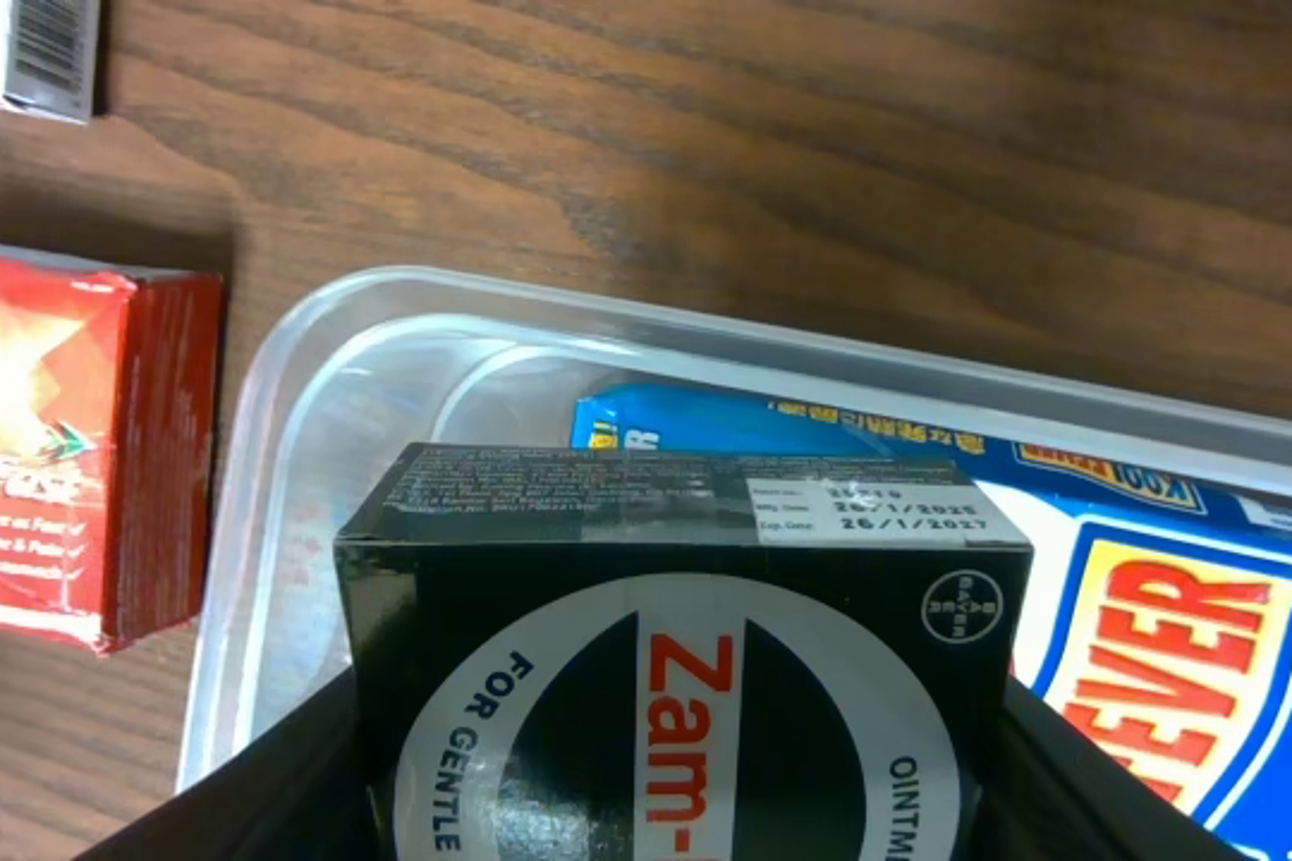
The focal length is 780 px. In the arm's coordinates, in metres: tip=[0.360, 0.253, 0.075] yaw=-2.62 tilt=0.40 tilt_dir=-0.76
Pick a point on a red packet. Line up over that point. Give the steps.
Red packet: pixel (46, 455)
Where the gripper would land: (682, 712)
Offset right in the image ~ -0.141 m
Offset up in the image ~ 0.024 m
Image right, in the arm's axes = (cos(yaw), sin(yaw)) = (cos(-2.62), sin(-2.62)) = (-0.867, -0.498)
Image up, in the arm's axes = (-sin(yaw), cos(yaw)) = (0.498, -0.867)
Move = offset right * image right + offset up * image up = -0.141 * (-0.867, -0.498) + 0.024 * (0.498, -0.867) = (0.134, 0.049) m
Target = tip + move = (0.360, 0.253) + (0.134, 0.049) = (0.494, 0.302) m
Distance to move = sqrt(0.134**2 + 0.049**2) = 0.143 m
Lined up to begin with (within 0.02 m)? 0.143 >= 0.02, so no
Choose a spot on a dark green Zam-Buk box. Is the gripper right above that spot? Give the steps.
Dark green Zam-Buk box: pixel (680, 646)
Where the gripper would land: (682, 712)
Offset right in the image ~ 0.003 m
Offset up in the image ~ 0.015 m
Image right, in the arm's axes = (cos(yaw), sin(yaw)) = (cos(-2.62), sin(-2.62)) = (-0.867, -0.498)
Image up, in the arm's axes = (-sin(yaw), cos(yaw)) = (0.498, -0.867)
Move = offset right * image right + offset up * image up = 0.003 * (-0.867, -0.498) + 0.015 * (0.498, -0.867) = (0.005, -0.014) m
Target = tip + move = (0.360, 0.253) + (0.005, -0.014) = (0.365, 0.239) m
Distance to move = sqrt(0.005**2 + (-0.014)**2) = 0.015 m
Lined up (within 0.02 m)? 0.015 < 0.02, so yes
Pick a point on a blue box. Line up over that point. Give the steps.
Blue box: pixel (1230, 608)
Where the gripper would land: (682, 712)
Offset right in the image ~ 0.090 m
Offset up in the image ~ 0.002 m
Image right, in the arm's axes = (cos(yaw), sin(yaw)) = (cos(-2.62), sin(-2.62)) = (-0.867, -0.498)
Image up, in the arm's axes = (-sin(yaw), cos(yaw)) = (0.498, -0.867)
Move = offset right * image right + offset up * image up = 0.090 * (-0.867, -0.498) + 0.002 * (0.498, -0.867) = (-0.077, -0.047) m
Target = tip + move = (0.360, 0.253) + (-0.077, -0.047) = (0.283, 0.206) m
Distance to move = sqrt((-0.077)**2 + (-0.047)**2) = 0.090 m
Lined up to begin with (within 0.02 m)? 0.090 >= 0.02, so no
